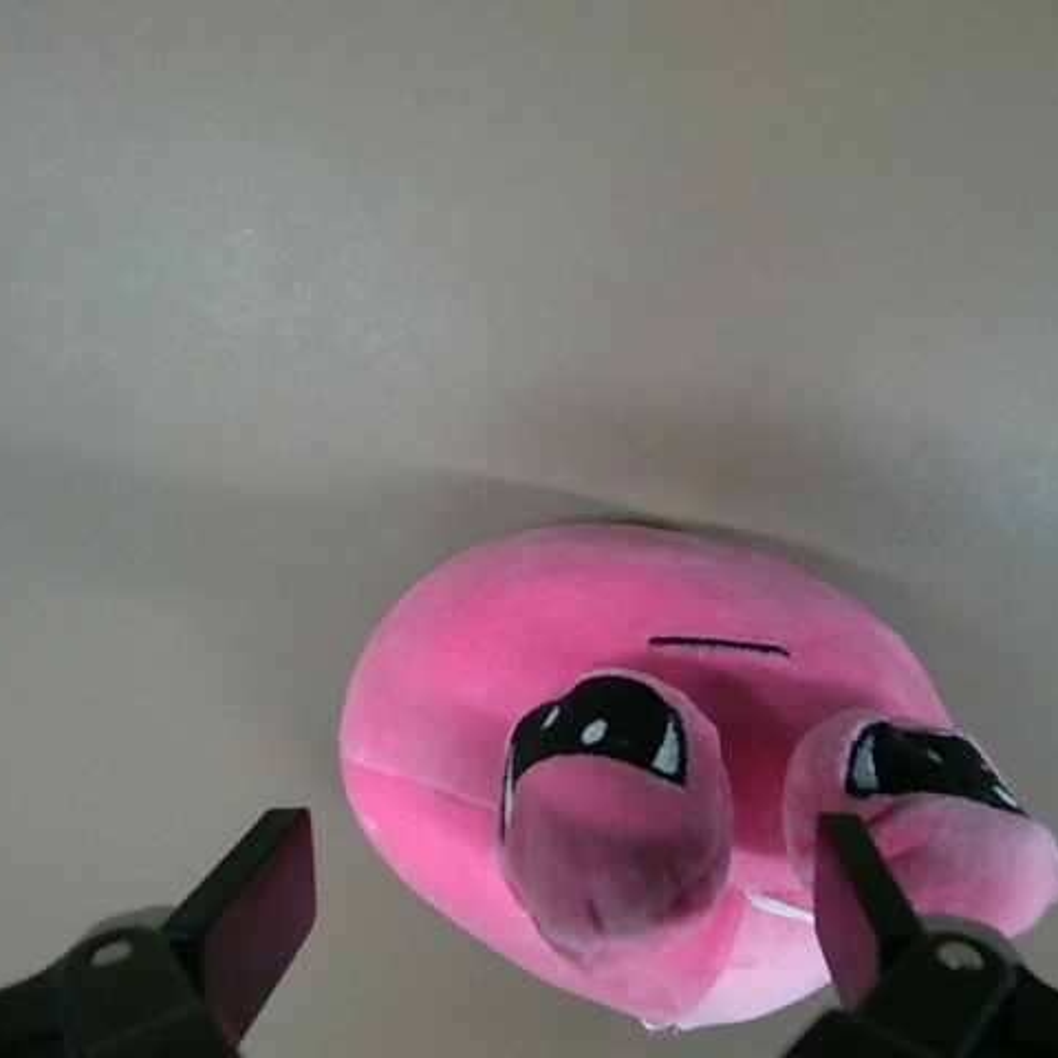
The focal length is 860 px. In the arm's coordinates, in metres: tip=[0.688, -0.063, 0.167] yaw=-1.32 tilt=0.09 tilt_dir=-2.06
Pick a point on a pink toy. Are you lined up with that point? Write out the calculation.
Pink toy: pixel (677, 761)
Where the gripper would land: (563, 861)
Offset right in the picture: about 0.022 m
Offset up in the picture: about 0.020 m
Picture right, in the arm's axes = (cos(yaw), sin(yaw)) = (cos(-1.32), sin(-1.32)) = (0.248, -0.969)
Picture up, in the arm's axes = (-sin(yaw), cos(yaw)) = (0.969, 0.248)
Move = offset right * picture right + offset up * picture up = 0.022 * (0.248, -0.969) + 0.020 * (0.969, 0.248) = (0.025, -0.016) m
Target = tip + move = (0.688, -0.063) + (0.025, -0.016) = (0.713, -0.079) m
Length of the move = sqrt(0.025^2 + (-0.016)^2) = 0.030 m
Lined up (within 0.02 m)? 0.030 >= 0.02, so no
